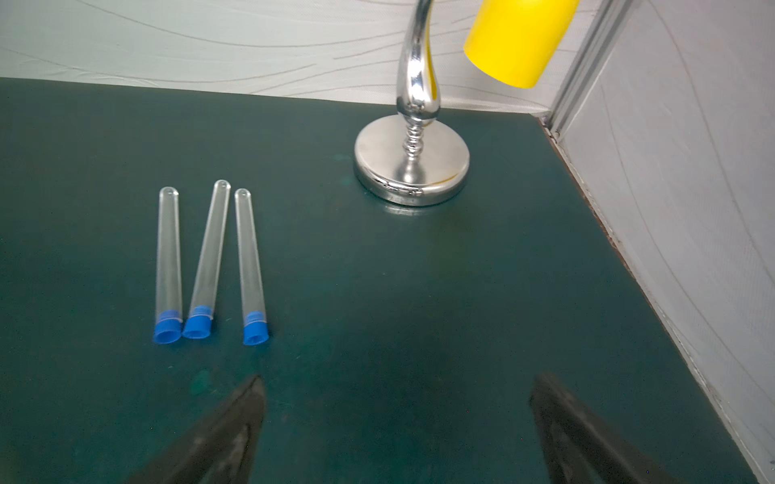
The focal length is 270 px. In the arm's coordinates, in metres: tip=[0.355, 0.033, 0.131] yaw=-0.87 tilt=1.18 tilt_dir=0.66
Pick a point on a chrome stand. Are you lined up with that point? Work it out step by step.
Chrome stand: pixel (411, 159)
Spot straight below the gripper: (382, 437)
Gap right in the picture ≈ 0.024 m
Gap up in the picture ≈ 0.258 m
Picture right, in the arm's axes = (cos(yaw), sin(yaw)) = (cos(-0.87), sin(-0.87)) = (0.645, -0.764)
Picture up, in the arm's axes = (-sin(yaw), cos(yaw)) = (0.764, 0.645)
Move = gap right × picture right + gap up × picture up = 0.024 × (0.645, -0.764) + 0.258 × (0.764, 0.645) = (0.213, 0.148) m
New position = tip + move = (0.355, 0.033) + (0.213, 0.148) = (0.568, 0.181) m
Distance to move = √(0.213² + 0.148²) = 0.259 m
Lined up (within 0.02 m)? 0.259 ≥ 0.02, so no
